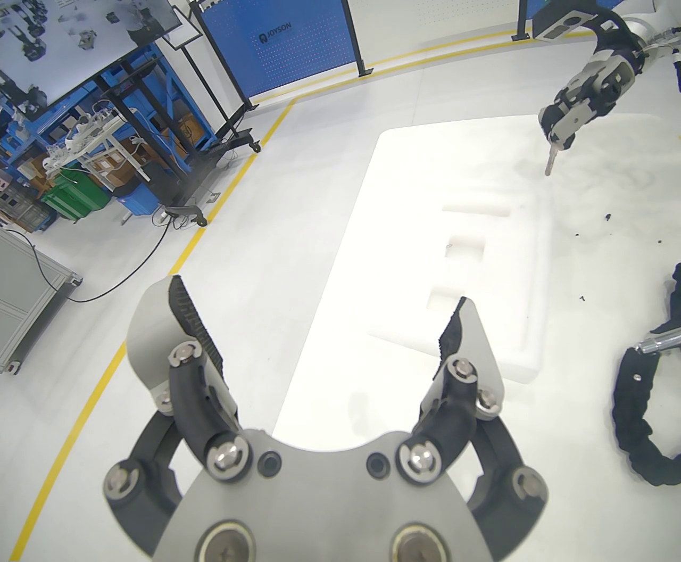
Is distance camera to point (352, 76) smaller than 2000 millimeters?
nope
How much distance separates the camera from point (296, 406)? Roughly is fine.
335 millimeters
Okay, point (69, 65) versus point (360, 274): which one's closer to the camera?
point (360, 274)
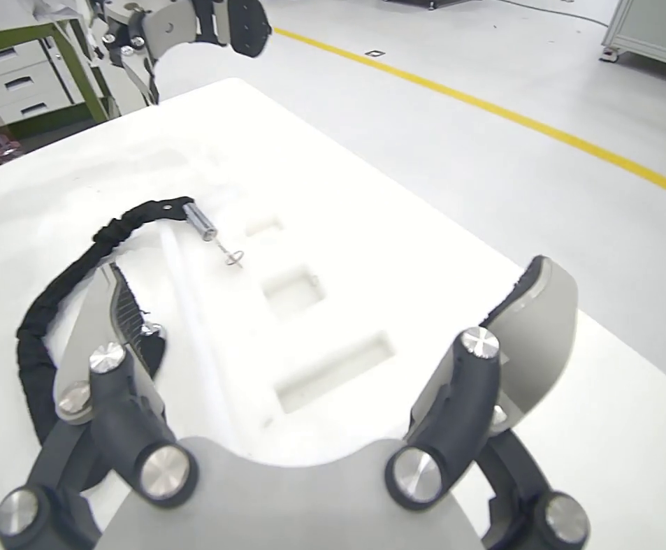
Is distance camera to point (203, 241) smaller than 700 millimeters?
yep
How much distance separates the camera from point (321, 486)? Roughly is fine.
60 millimeters
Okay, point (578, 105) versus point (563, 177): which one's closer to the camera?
point (563, 177)
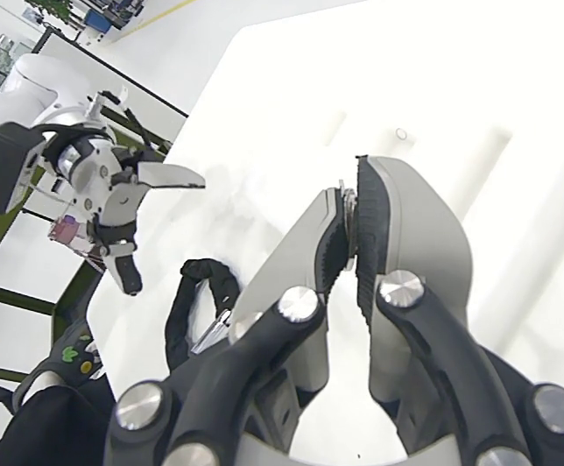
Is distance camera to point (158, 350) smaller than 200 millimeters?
nope
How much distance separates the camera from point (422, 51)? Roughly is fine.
367 millimeters
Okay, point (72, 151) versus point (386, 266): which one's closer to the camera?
point (386, 266)
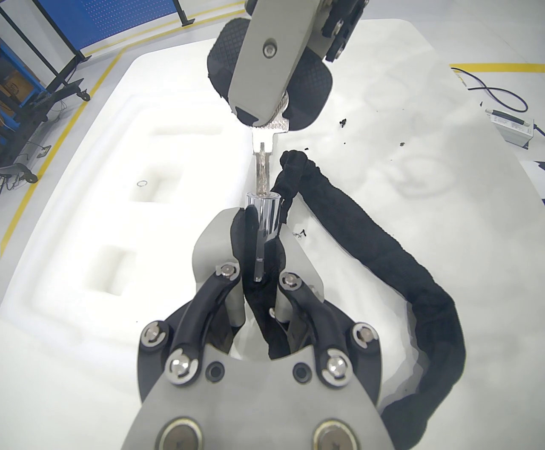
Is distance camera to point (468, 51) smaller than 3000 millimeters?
yep
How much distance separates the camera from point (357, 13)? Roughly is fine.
88 millimeters
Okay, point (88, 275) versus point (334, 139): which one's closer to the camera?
point (88, 275)
